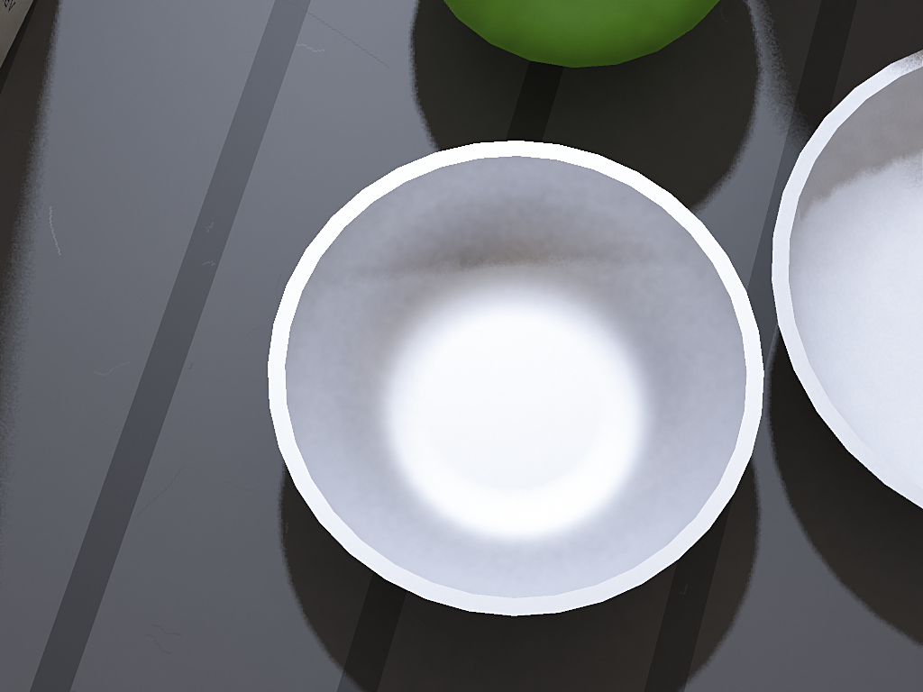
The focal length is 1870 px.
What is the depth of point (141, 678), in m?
0.34
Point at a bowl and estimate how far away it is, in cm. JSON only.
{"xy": [516, 377], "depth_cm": 35.2}
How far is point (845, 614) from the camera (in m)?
0.34
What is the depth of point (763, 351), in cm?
35.8
